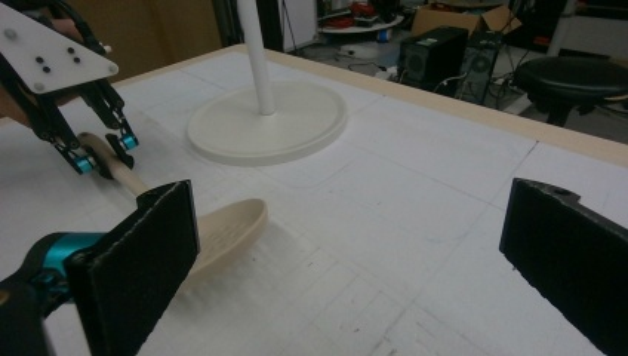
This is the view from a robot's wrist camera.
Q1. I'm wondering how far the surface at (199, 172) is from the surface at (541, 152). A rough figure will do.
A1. roughly 36 centimetres

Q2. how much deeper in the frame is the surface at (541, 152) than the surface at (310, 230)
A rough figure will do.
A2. roughly 6 centimetres

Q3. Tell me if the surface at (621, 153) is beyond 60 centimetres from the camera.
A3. no

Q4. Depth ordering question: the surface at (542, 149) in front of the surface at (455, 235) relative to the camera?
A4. no

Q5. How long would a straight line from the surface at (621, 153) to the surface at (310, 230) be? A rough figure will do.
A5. roughly 32 centimetres

